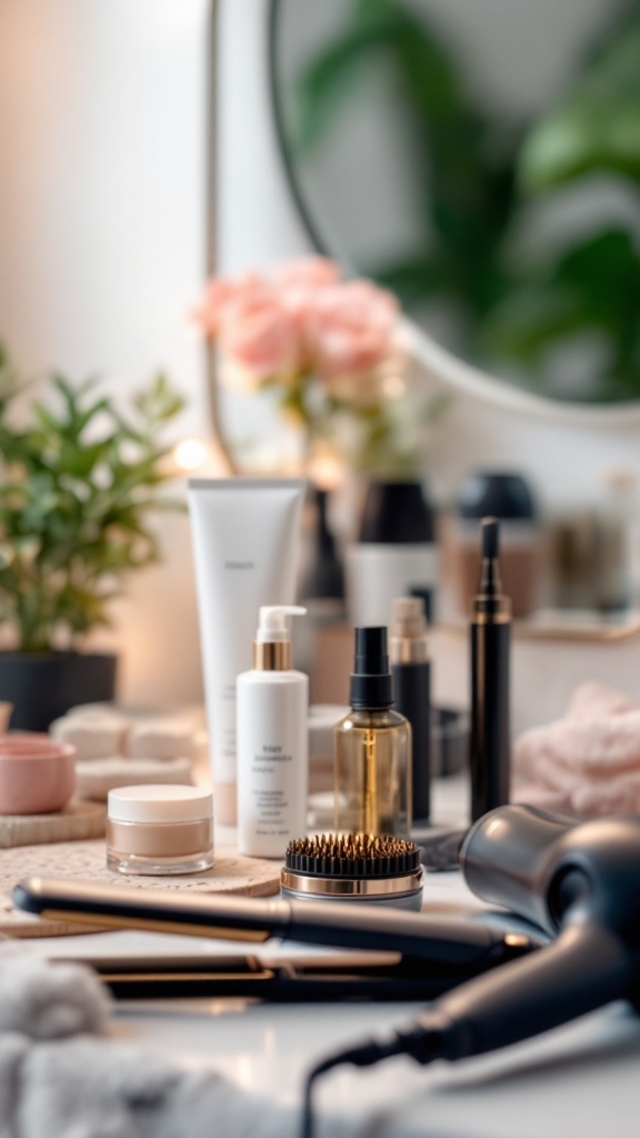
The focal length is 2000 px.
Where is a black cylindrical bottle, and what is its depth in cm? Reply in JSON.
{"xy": [489, 681], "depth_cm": 116.4}
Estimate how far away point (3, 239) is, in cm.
185.4
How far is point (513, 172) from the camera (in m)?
1.47
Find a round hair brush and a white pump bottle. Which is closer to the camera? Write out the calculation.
Round hair brush: pixel (355, 869), depth ≈ 99.6 cm
White pump bottle: pixel (272, 741), depth ≈ 111.9 cm
Depths: 99.6 < 111.9
Closer to the camera: round hair brush
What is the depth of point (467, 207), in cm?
149.4
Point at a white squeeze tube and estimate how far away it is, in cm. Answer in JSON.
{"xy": [236, 595], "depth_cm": 120.6}
